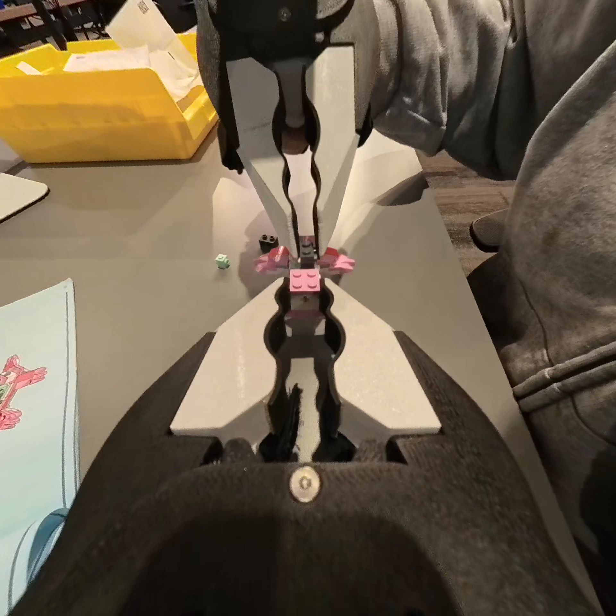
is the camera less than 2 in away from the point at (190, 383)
no
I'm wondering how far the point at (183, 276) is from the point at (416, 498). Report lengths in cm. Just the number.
24.1
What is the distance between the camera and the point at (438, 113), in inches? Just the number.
8.9
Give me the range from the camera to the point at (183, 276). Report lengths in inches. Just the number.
9.4
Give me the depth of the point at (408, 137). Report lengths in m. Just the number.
0.252
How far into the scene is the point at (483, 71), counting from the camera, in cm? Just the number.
22.0
